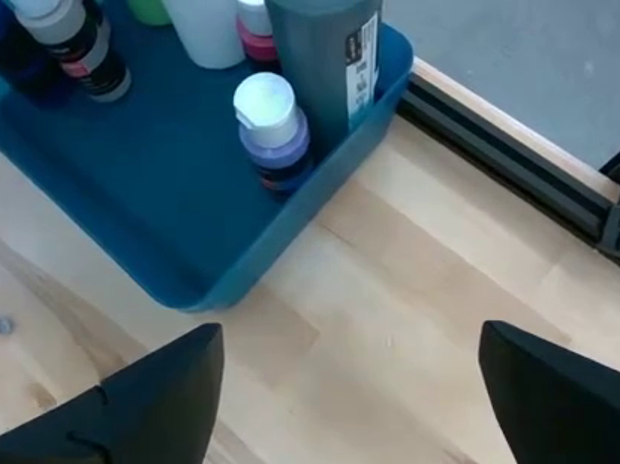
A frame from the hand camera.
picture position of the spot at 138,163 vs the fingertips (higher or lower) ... higher
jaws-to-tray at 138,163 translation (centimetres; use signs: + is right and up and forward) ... [-13.0, 0.4, 23.1]
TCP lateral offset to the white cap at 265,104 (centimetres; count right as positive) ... -3.3
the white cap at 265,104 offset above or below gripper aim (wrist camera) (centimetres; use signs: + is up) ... 4.6
